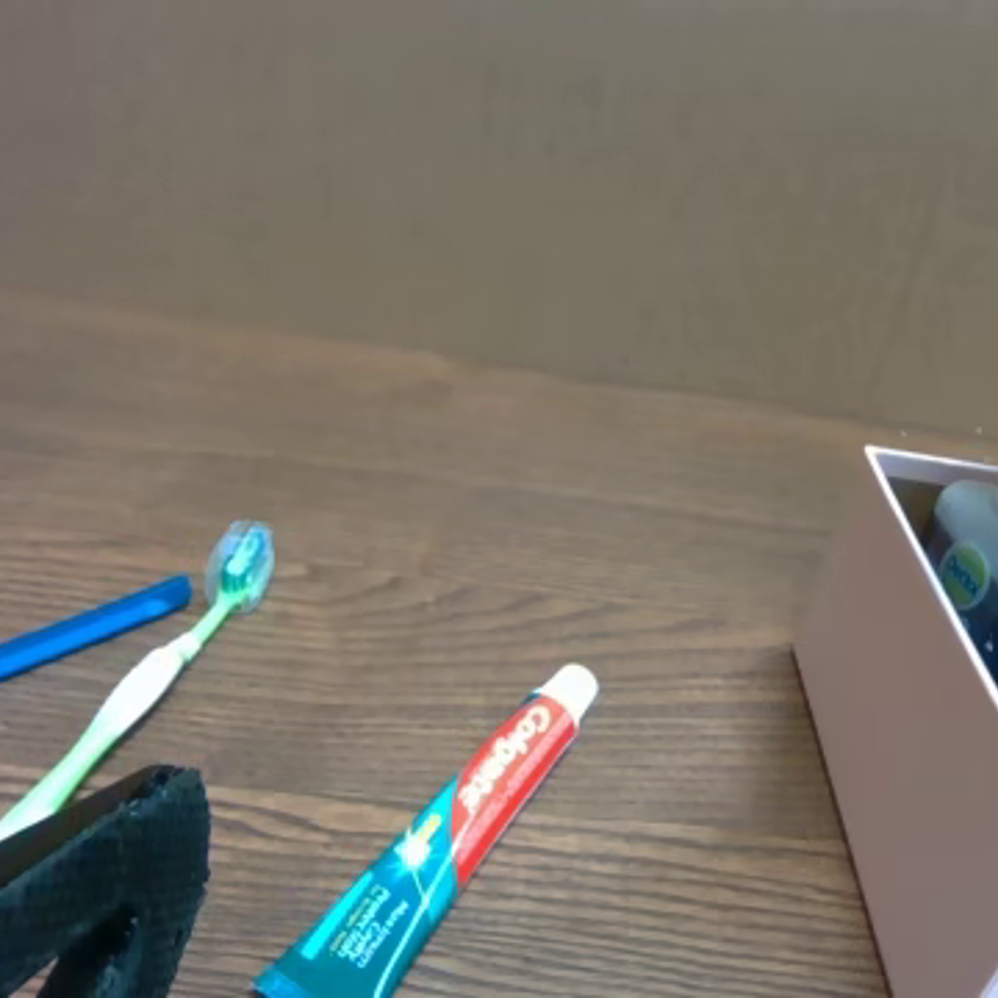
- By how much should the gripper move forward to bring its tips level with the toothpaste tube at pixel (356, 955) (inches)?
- Roughly 3.5 inches.
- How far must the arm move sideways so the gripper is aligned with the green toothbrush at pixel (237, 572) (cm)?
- Estimate: 15.3 centimeters left.
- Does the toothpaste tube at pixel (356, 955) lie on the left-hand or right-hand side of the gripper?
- My answer: left.
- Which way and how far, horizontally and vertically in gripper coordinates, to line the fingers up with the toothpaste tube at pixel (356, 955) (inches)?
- Move 2.9 inches left and 5.5 inches down.
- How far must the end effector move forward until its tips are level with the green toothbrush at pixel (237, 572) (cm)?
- Looks like 22.9 centimeters.
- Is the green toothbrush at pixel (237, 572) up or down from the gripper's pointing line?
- It's down in the gripper's frame.
